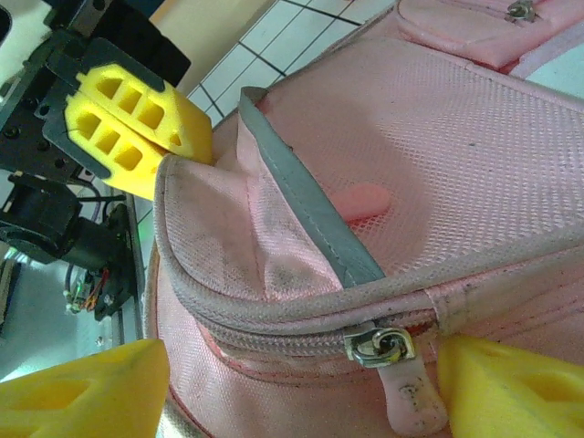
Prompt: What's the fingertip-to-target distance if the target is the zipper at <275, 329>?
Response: About 1.4 cm.

